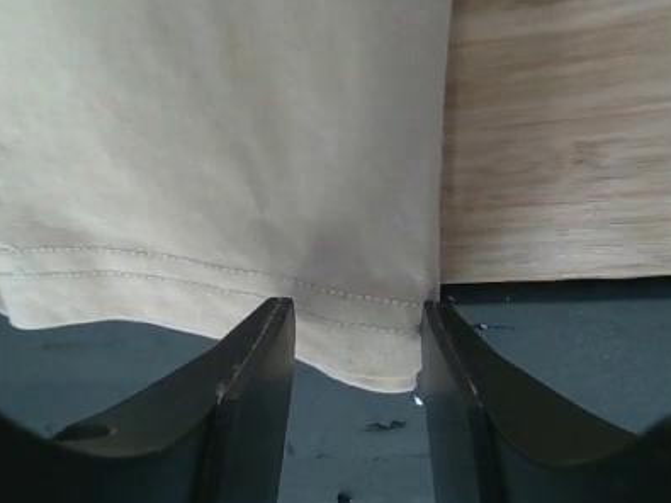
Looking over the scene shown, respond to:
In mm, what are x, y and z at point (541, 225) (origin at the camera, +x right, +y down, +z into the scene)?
(42, -5, 134)

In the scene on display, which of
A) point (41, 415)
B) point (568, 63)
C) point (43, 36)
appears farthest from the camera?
point (41, 415)

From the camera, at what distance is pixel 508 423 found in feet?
0.265

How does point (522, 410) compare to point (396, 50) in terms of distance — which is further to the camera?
point (396, 50)

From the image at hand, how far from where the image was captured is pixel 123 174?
0.152 metres

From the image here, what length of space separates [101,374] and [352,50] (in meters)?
0.144

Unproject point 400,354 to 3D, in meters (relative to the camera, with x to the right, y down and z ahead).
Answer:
(0.016, 0.025, 0.160)

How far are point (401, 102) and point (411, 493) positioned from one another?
130mm

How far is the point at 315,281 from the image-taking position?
155 millimetres

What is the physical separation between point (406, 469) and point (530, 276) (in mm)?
83

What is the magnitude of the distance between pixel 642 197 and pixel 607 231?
0.010 m

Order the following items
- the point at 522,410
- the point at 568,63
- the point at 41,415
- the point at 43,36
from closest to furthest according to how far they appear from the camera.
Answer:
the point at 522,410, the point at 568,63, the point at 43,36, the point at 41,415

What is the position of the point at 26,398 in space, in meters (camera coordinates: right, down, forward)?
(-0.108, 0.052, 0.239)

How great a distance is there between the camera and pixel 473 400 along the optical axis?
91 millimetres

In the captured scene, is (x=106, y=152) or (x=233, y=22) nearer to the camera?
(x=233, y=22)

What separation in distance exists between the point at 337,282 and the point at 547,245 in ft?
0.156

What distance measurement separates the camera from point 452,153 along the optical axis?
0.129 m

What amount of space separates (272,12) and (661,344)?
0.351 feet

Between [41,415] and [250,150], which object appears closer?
[250,150]

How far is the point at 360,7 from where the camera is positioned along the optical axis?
0.115 meters

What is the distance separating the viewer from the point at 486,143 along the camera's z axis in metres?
0.125

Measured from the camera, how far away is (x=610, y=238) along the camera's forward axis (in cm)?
13.1

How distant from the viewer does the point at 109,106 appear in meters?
0.141
